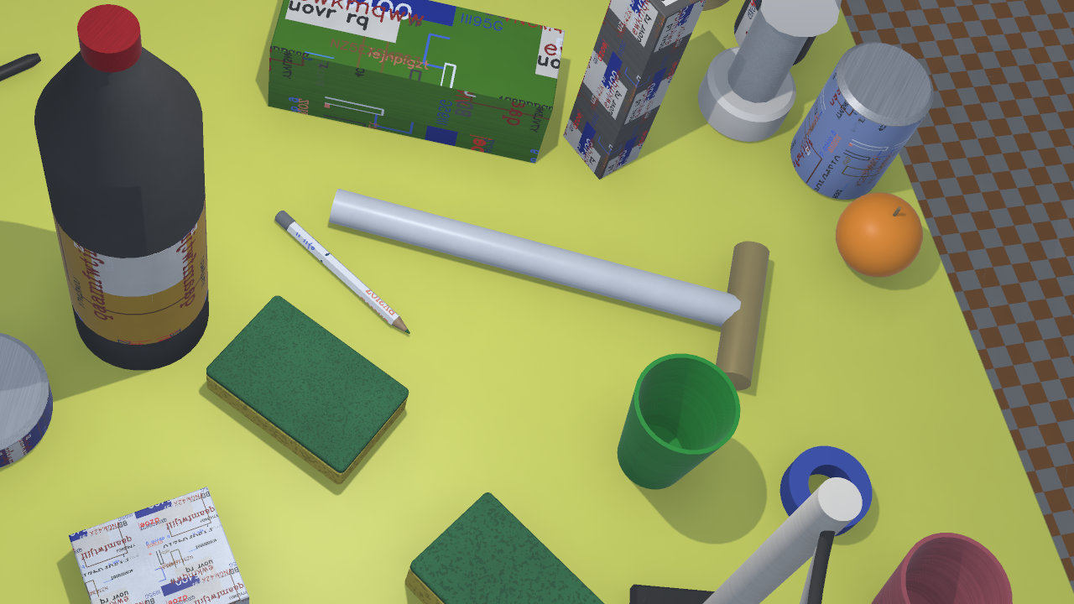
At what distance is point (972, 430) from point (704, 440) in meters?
0.223

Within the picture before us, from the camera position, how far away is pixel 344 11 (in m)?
1.059

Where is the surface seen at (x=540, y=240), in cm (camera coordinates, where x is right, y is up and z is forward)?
(0.3, 4.5, 108.6)

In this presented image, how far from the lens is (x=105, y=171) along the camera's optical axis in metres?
0.775

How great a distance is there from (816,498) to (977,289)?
4.807ft

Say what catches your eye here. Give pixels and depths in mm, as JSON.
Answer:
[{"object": "sponge", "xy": [307, 388], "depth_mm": 969}, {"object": "bottle", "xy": [127, 194], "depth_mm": 788}]

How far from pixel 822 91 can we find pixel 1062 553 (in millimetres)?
1067

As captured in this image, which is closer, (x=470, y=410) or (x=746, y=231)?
(x=470, y=410)

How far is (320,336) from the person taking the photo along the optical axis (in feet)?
3.241

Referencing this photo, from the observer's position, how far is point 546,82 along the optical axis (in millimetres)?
1062

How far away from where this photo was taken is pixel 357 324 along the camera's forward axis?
1.028 metres

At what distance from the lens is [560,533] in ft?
3.230

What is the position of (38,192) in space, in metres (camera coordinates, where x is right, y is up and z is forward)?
(-0.347, 0.076, 1.030)

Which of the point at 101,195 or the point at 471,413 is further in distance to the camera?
the point at 471,413

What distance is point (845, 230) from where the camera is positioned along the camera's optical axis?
43.00 inches

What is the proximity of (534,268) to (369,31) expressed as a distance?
0.675 ft

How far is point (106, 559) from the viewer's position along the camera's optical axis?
89.5cm
